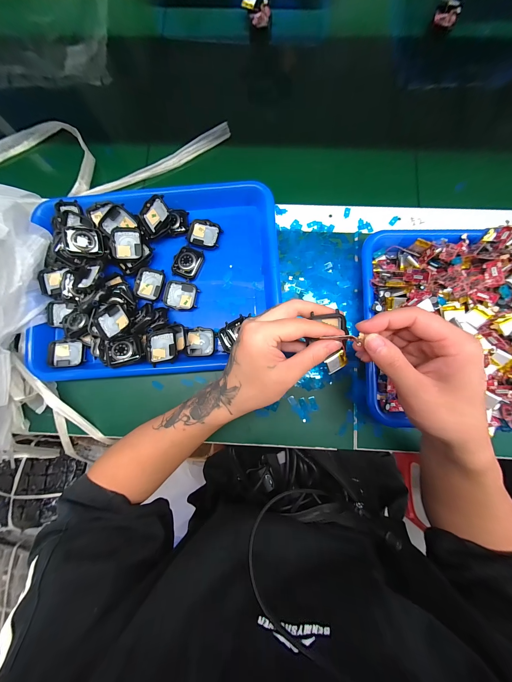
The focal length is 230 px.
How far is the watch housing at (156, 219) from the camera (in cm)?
31.1
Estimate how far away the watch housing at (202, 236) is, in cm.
32.4
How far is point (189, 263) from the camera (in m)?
0.316
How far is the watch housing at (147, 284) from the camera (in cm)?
31.8
